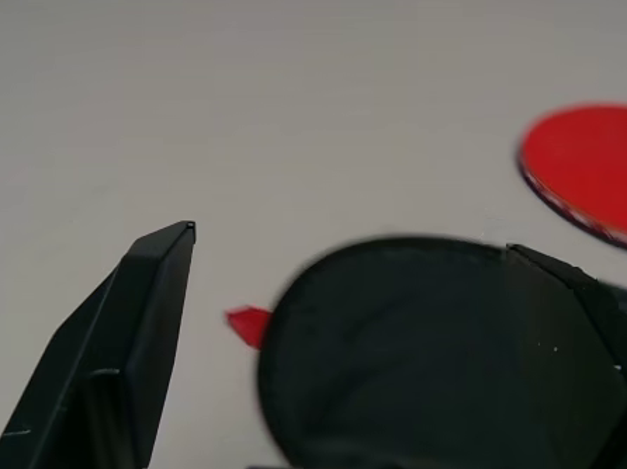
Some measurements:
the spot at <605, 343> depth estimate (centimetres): 9
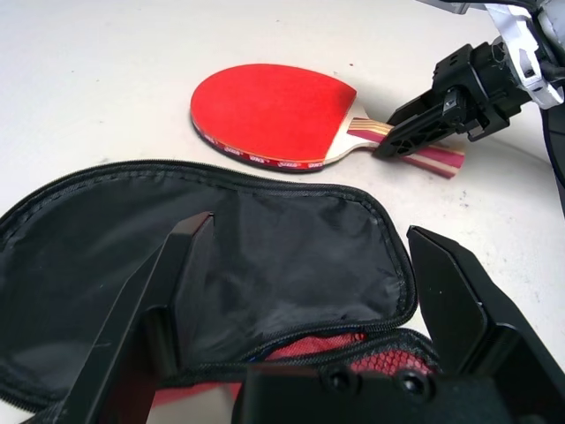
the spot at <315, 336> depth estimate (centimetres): 21
